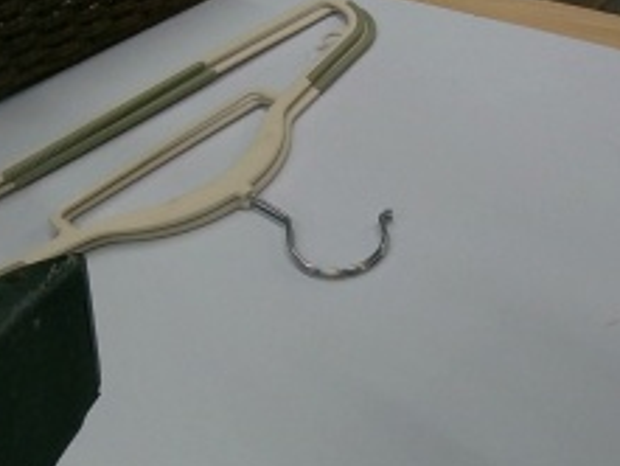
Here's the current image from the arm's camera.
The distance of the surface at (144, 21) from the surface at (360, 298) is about 33.0 centimetres.
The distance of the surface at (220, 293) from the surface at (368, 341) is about 7.2 centimetres.
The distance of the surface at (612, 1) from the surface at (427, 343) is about 182.5 centimetres.
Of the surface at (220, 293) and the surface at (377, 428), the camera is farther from the surface at (220, 293).
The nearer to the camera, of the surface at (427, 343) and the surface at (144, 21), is the surface at (427, 343).
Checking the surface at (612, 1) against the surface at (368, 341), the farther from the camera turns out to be the surface at (612, 1).
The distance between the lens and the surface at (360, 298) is 26.4 centimetres.
